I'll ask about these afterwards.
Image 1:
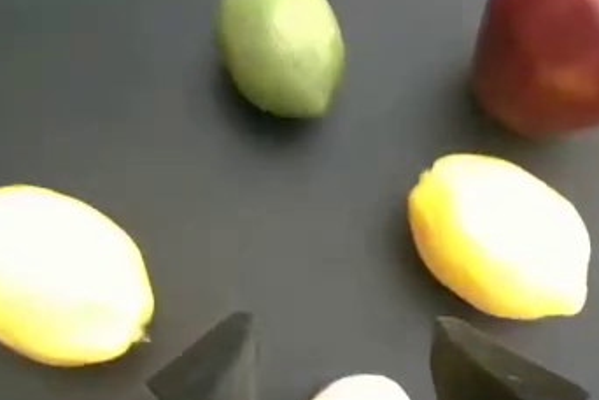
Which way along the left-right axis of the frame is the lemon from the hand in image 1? right
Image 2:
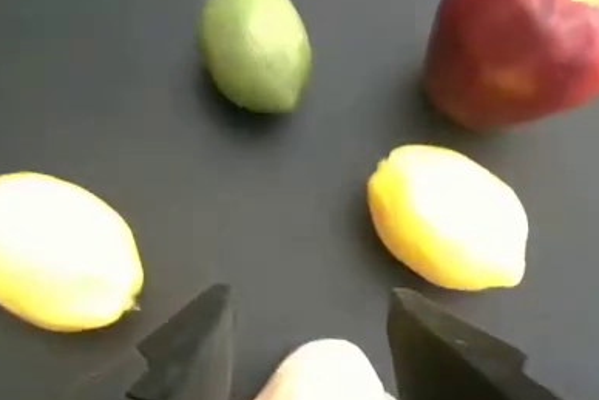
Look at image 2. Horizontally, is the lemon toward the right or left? right
